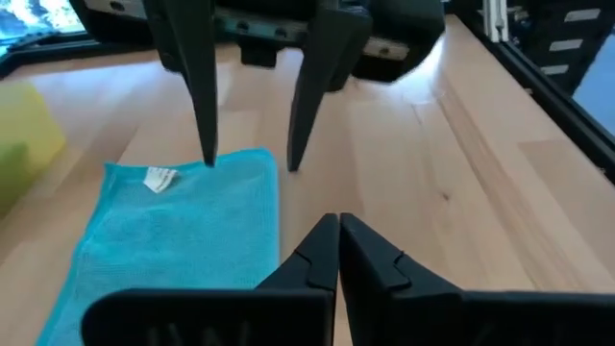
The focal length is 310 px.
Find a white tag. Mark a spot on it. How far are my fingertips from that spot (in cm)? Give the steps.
Where the fingertips would meet: pixel (339, 230), depth ≈ 11.0 cm
White tag: pixel (159, 178), depth ≈ 27.9 cm
Forward = object depth - fingertip depth = 27.9 - 11.0 = 16.9 cm
Right of the fingertips ≈ -14.6 cm
Down from the fingertips ≈ -1.7 cm
Straight-line distance = √(forward² + right² + down²) = √(16.9² + (-14.6)² + (-1.7)²) = 22.4 cm
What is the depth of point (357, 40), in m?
0.150
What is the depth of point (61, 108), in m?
0.410
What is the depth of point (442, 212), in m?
0.229
